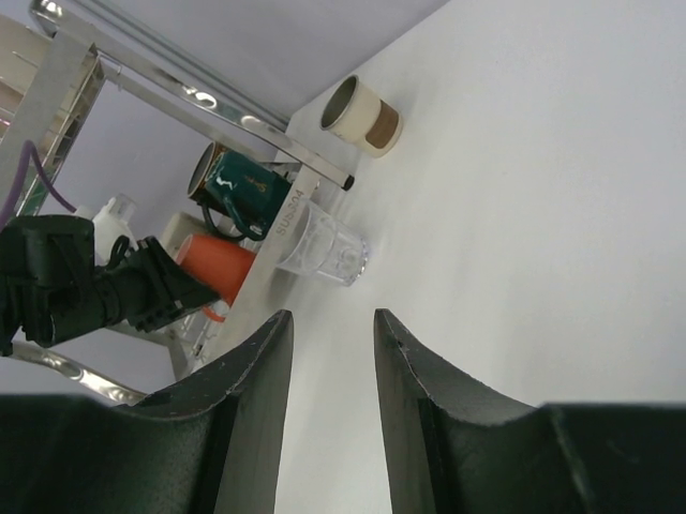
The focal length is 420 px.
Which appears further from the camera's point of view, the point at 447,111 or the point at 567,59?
the point at 447,111

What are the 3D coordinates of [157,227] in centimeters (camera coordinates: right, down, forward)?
(-37.5, -6.7, 84.3)

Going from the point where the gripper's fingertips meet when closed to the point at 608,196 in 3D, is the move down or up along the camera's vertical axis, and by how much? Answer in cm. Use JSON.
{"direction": "up", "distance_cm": 6.3}

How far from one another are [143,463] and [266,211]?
557mm

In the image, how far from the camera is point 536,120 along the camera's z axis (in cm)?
35.7

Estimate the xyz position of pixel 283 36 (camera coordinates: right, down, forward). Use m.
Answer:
(-0.106, -0.400, 0.745)

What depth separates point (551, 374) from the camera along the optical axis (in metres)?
0.261

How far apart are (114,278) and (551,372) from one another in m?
0.415

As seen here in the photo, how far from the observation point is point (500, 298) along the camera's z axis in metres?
0.315

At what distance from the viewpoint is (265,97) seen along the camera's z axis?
0.939 metres

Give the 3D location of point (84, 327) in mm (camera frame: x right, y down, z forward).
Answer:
(-254, 66, 409)

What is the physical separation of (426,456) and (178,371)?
0.668 meters

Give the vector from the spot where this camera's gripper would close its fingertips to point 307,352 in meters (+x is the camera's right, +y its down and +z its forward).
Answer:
(-0.039, 0.091, 0.356)

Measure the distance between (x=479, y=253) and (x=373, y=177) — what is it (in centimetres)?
23.7

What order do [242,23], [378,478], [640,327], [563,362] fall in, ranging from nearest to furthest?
[640,327], [563,362], [378,478], [242,23]

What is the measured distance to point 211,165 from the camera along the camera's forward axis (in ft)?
2.053

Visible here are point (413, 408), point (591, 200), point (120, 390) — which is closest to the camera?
point (413, 408)

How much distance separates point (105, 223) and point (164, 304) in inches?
4.41

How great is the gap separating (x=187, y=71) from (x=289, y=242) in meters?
0.559

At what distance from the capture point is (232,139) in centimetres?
74.1

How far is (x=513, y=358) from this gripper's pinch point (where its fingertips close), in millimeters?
189

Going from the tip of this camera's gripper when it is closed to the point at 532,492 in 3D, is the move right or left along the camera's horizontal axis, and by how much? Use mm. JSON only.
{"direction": "right", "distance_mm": 21}

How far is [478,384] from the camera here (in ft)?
0.278

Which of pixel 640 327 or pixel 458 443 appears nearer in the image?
pixel 458 443

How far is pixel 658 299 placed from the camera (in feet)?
0.754

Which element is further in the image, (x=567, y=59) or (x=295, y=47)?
(x=295, y=47)

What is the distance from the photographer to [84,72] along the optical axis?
47.5 centimetres
